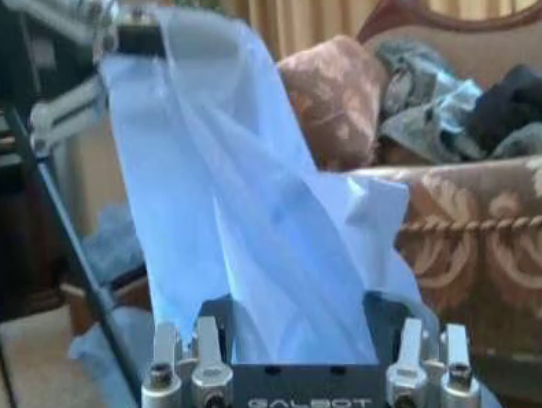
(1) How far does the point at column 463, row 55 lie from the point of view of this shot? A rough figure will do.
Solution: about 158 cm
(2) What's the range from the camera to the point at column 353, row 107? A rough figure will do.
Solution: about 114 cm
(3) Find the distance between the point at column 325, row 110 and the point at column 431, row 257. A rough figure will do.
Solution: about 39 cm
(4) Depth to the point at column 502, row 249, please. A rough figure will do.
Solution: about 72 cm
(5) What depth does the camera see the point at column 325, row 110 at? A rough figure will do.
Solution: about 105 cm
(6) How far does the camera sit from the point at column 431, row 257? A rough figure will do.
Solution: about 78 cm
